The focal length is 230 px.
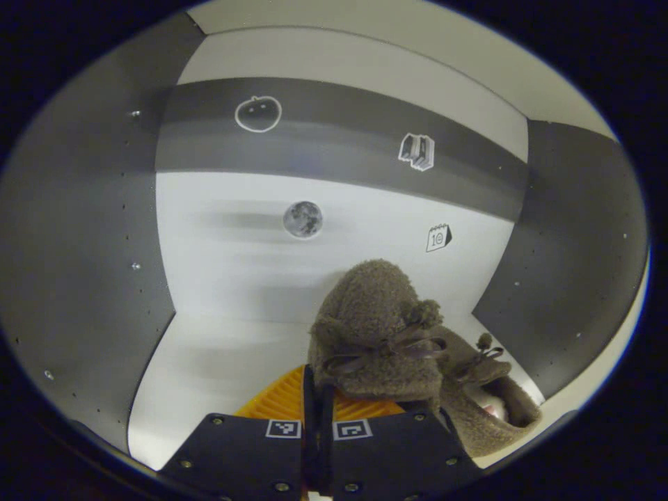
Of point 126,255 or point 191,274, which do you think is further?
point 191,274

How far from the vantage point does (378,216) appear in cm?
24.0

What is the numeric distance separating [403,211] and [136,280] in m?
0.30

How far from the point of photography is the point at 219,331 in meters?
0.23

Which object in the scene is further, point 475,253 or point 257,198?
point 475,253

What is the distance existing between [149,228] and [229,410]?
0.22m

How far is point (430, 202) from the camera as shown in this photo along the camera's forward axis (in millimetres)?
246

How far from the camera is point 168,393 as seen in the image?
12.7cm

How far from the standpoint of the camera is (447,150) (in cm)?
22.0

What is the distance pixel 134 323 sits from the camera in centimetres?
13.7

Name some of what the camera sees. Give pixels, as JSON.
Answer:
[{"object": "white-and-grey shoe cabinet", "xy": [75, 264]}, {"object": "fuzzy slipper", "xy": [376, 330]}]

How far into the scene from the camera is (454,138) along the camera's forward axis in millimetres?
213

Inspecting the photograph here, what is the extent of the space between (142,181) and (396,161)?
0.26 m

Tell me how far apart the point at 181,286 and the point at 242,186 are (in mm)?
158

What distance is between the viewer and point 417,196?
0.24 meters

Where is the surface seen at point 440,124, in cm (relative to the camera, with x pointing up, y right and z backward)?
(16.9, 13.3, -20.3)

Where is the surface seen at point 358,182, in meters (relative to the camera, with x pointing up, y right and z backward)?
(0.079, 0.026, -0.218)

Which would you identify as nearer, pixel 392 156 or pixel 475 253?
pixel 392 156
